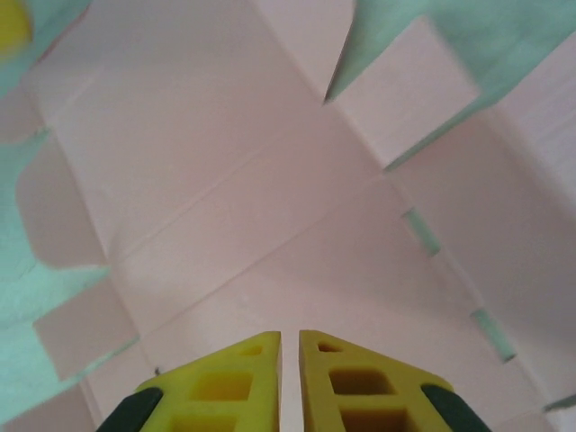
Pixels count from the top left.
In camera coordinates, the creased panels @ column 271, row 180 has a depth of 16.4 centimetres.
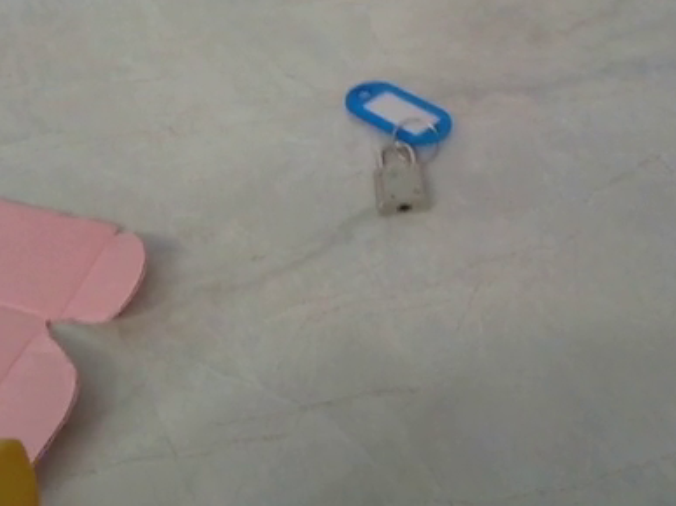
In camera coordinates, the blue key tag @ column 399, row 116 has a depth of 26.6 centimetres.
